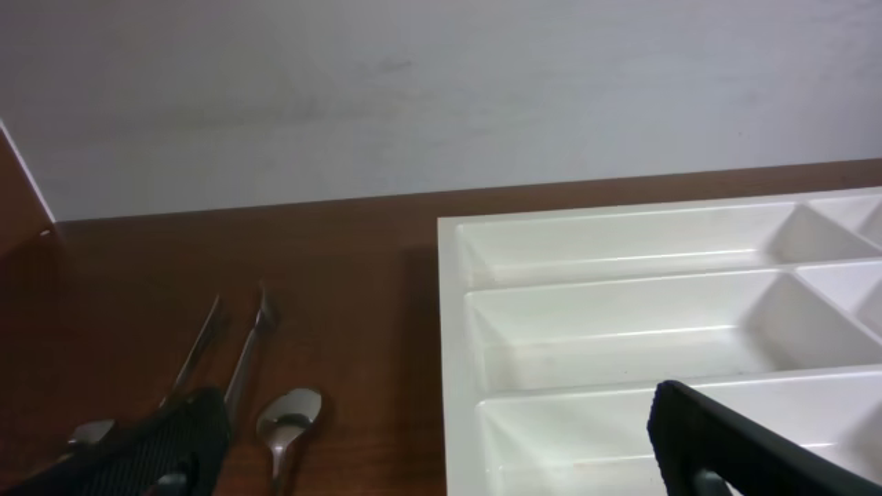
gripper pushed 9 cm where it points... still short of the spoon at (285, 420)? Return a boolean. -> true
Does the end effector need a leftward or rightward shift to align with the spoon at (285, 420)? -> From the hand's current position, the spoon at (285, 420) is to the left.
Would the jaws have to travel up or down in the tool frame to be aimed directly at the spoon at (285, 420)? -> For pointing at the spoon at (285, 420), the required vertical shift in the gripper's frame is down.
